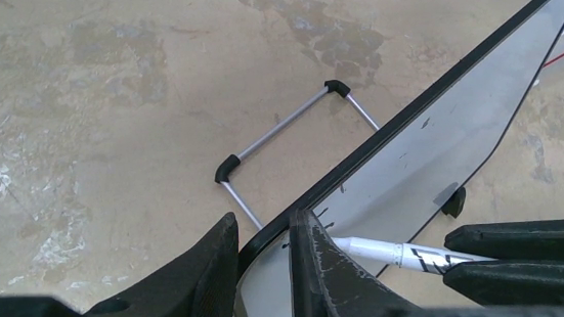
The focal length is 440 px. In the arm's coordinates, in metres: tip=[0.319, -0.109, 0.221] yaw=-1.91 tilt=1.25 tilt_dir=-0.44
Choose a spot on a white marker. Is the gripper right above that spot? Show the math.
White marker: pixel (427, 259)
Going straight down, the gripper lands at: (270, 217)
Offset right in the picture ≈ 0.063 m
Offset up in the picture ≈ -0.011 m
Picture right, in the arm's axes = (cos(yaw), sin(yaw)) = (cos(-1.91), sin(-1.91)) = (-0.333, -0.943)
Picture up, in the arm's axes = (-sin(yaw), cos(yaw)) = (0.943, -0.333)
Move = offset right * picture right + offset up * picture up = 0.063 * (-0.333, -0.943) + (-0.011) * (0.943, -0.333) = (-0.031, -0.056) m
Target = tip + move = (0.319, -0.109) + (-0.031, -0.056) = (0.288, -0.165) m
Length of the move = sqrt((-0.031)^2 + (-0.056)^2) = 0.064 m
Lined up (within 0.02 m)? 0.064 >= 0.02, so no
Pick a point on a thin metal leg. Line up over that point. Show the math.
Thin metal leg: pixel (225, 184)
Going straight down, the gripper lands at: (270, 217)
Offset right in the picture ≈ 0.013 m (measured in the arm's xy plane; from this camera angle, the point appears left of the landing spot)
Offset up in the picture ≈ 0.071 m
Picture right, in the arm's axes = (cos(yaw), sin(yaw)) = (cos(-1.91), sin(-1.91)) = (-0.333, -0.943)
Picture up, in the arm's axes = (-sin(yaw), cos(yaw)) = (0.943, -0.333)
Move = offset right * picture right + offset up * picture up = 0.013 * (-0.333, -0.943) + 0.071 * (0.943, -0.333) = (0.063, -0.036) m
Target = tip + move = (0.319, -0.109) + (0.063, -0.036) = (0.382, -0.145) m
Length of the move = sqrt(0.063^2 + (-0.036)^2) = 0.073 m
Lined up before the move (within 0.02 m)? 0.073 >= 0.02, so no
